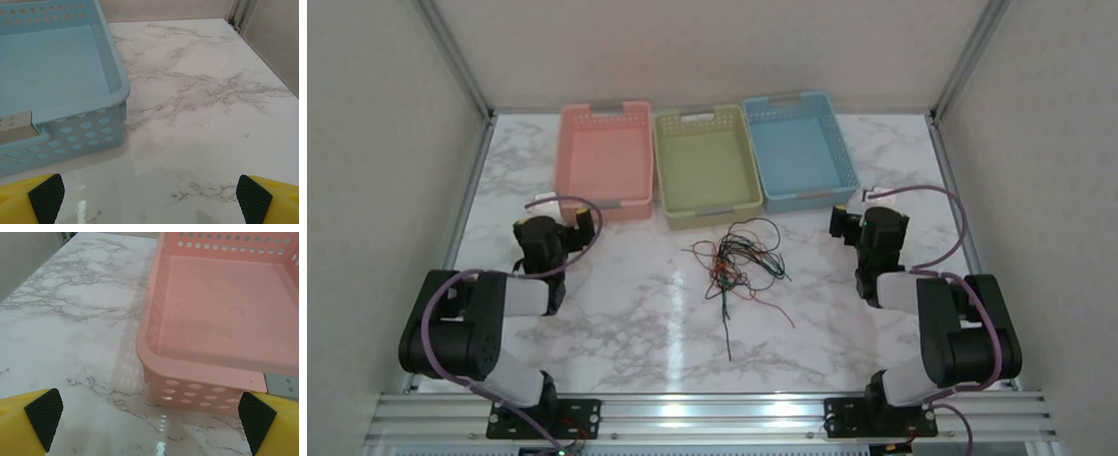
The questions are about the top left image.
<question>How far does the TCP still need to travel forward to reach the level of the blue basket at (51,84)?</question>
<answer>7 in or so.</answer>
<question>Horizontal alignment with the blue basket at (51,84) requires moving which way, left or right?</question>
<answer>Left, judging by the image.</answer>
